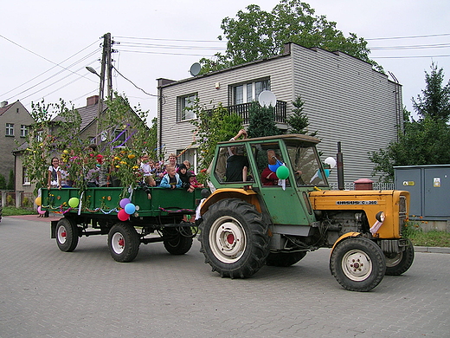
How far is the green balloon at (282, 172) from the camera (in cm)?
723.0
